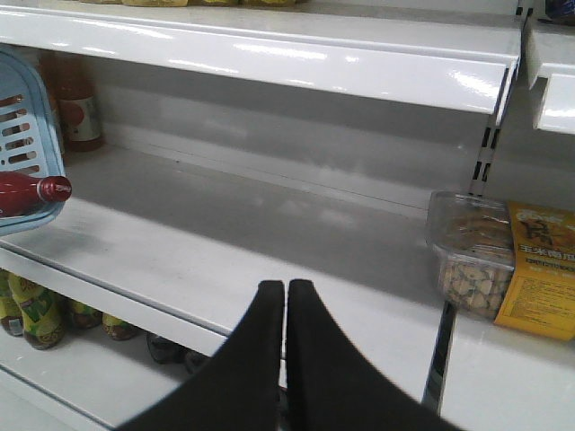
Depth-wise, point 197,238 exceeds point 274,322 by 54cm.
Point 482,60 lies at roughly 26cm from the camera.
The camera is separated from point 488,263 by 45cm.
From point 274,322 to point 197,238 it is 55cm.
The estimated distance from point 564,349 to point 350,265 is 24cm.
